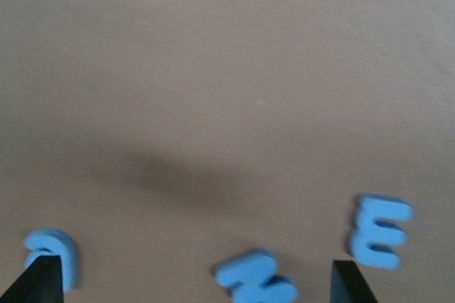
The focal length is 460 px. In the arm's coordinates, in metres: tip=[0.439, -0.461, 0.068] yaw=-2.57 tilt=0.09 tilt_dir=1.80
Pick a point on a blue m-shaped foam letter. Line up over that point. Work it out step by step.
Blue m-shaped foam letter: at (261, 292)
Going straight down, the gripper lands at: (211, 202)
Offset right in the picture ≈ 0.025 m
Offset up in the picture ≈ -0.048 m
Picture right, in the arm's axes = (cos(yaw), sin(yaw)) = (cos(-2.57), sin(-2.57)) = (-0.841, -0.541)
Picture up, in the arm's axes = (-sin(yaw), cos(yaw)) = (0.541, -0.841)
Move = offset right × picture right + offset up × picture up = 0.025 × (-0.841, -0.541) + (-0.048) × (0.541, -0.841) = (-0.047, 0.027) m
New position = tip + move = (0.439, -0.461) + (-0.047, 0.027) = (0.392, -0.434) m
Length of the move = √((-0.047)² + 0.027²) = 0.054 m
Lined up before moving (within 0.02 m)? 0.054 ≥ 0.02, so no
